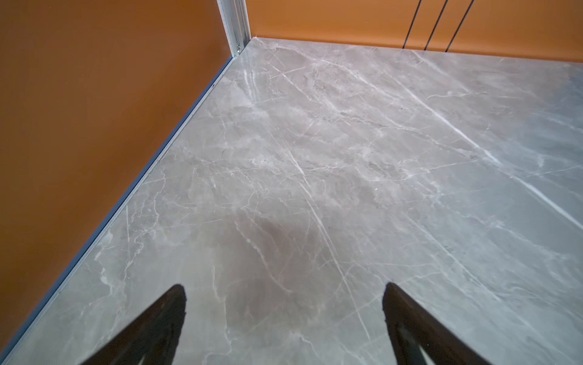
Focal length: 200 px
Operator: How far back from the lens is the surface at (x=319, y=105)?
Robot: 11.8 inches.
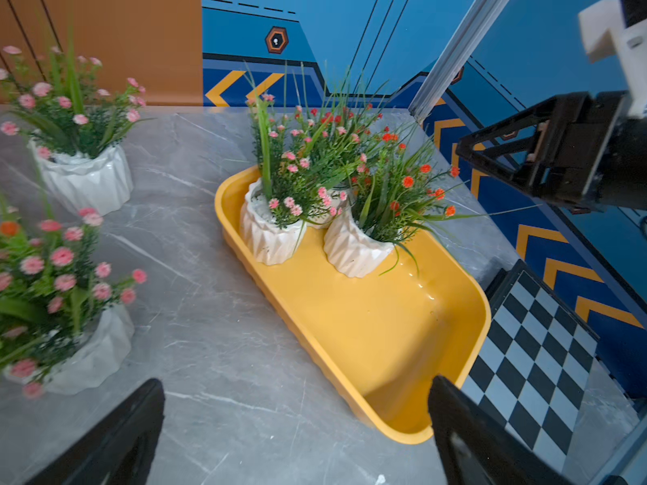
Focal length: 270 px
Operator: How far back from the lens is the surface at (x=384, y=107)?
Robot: 30.2 inches.
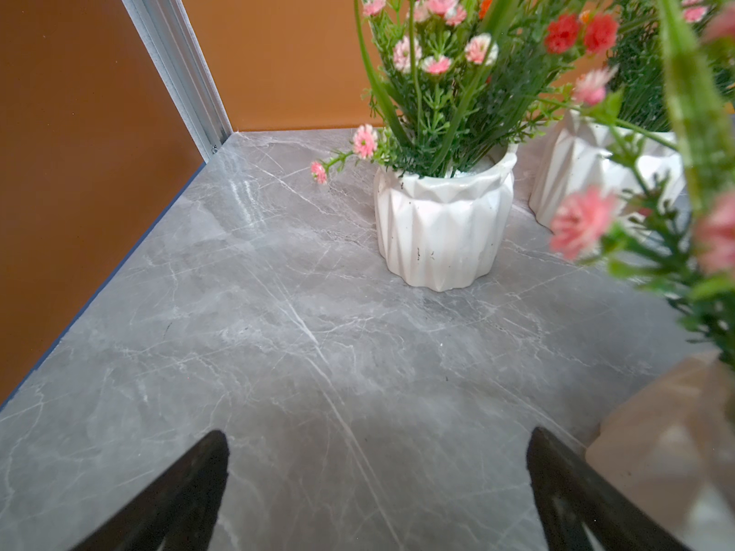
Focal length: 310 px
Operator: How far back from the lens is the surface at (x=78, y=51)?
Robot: 11.3 inches.
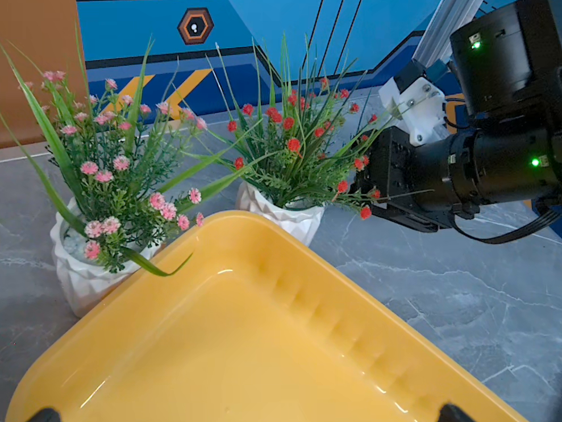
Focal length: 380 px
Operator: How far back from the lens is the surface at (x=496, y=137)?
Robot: 11.7 inches.
